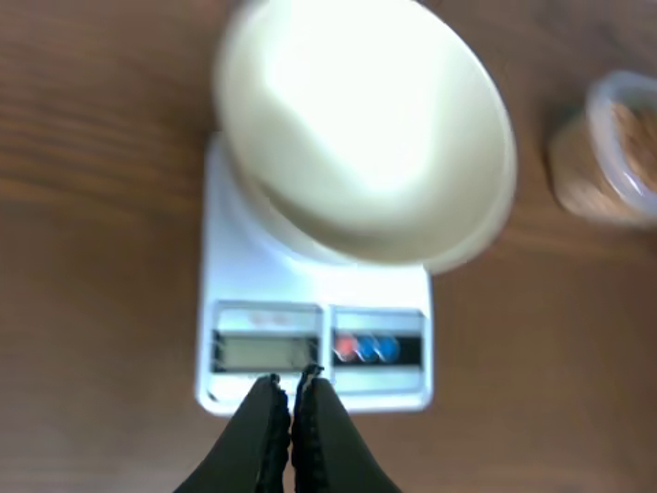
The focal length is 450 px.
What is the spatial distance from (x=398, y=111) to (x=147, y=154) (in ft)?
0.552

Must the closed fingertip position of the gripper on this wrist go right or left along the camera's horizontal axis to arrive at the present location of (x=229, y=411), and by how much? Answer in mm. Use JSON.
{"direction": "left", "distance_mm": 48}

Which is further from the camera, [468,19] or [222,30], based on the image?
[468,19]

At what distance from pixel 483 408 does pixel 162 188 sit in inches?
10.63

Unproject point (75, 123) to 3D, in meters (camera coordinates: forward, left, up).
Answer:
(0.268, 0.159, 0.077)

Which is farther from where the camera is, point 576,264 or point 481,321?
point 576,264

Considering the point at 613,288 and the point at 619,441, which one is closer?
the point at 619,441

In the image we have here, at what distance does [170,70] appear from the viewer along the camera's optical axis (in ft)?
0.991

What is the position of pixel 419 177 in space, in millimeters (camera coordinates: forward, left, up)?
(297, -59, 45)

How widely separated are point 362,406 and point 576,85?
1.319ft

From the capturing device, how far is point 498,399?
0.332 metres

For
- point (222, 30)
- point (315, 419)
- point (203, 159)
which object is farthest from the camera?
point (222, 30)

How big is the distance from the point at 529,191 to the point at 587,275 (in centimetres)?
9.0

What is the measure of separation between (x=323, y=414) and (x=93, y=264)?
0.223m

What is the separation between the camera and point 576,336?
0.378 metres

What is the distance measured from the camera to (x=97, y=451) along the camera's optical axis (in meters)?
0.227

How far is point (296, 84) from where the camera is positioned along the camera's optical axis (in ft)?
0.918

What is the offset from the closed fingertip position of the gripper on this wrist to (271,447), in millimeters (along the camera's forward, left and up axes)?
(-25, 1, 2)

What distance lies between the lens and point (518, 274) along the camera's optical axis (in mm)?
372

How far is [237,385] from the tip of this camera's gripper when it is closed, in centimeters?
16.7

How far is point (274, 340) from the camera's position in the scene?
262 millimetres

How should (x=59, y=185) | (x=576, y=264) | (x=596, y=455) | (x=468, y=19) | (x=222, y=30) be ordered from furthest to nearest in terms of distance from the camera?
1. (x=468, y=19)
2. (x=576, y=264)
3. (x=596, y=455)
4. (x=222, y=30)
5. (x=59, y=185)

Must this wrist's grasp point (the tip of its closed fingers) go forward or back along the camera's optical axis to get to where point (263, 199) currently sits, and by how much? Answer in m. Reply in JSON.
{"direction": "forward", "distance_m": 0.097}

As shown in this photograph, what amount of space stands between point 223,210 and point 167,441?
5.37 inches

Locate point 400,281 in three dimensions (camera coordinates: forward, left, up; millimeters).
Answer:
(301, -47, -23)

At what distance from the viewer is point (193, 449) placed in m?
0.245

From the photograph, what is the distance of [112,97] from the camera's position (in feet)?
0.923
